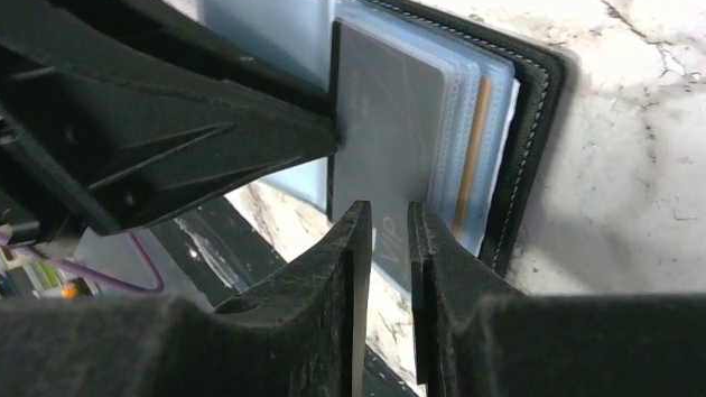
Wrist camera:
For alignment with the card holder at (537, 63), is a rightward move of the end effector required?
=> yep
What's the straight-line gap from fingertip to the dark grey card at (391, 88), in centimetres? Just the number.
=> 3.8
Robot, how far forward along the gripper's pointing direction is the card holder at (537, 63) from your fingertips, in centimetres? Just the number.
=> 1.7
